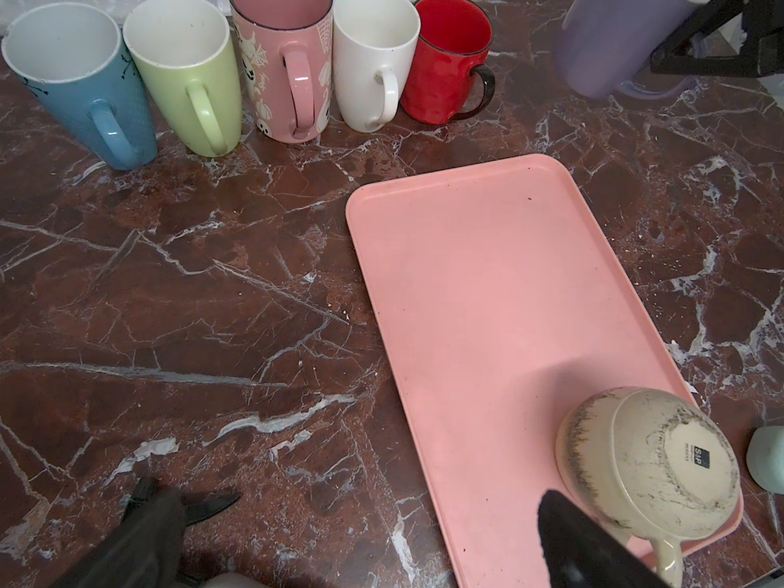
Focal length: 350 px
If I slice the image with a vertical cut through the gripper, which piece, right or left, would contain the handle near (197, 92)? Left
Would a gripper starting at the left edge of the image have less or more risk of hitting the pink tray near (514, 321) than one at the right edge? Less
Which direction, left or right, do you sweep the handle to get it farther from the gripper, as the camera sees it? Left
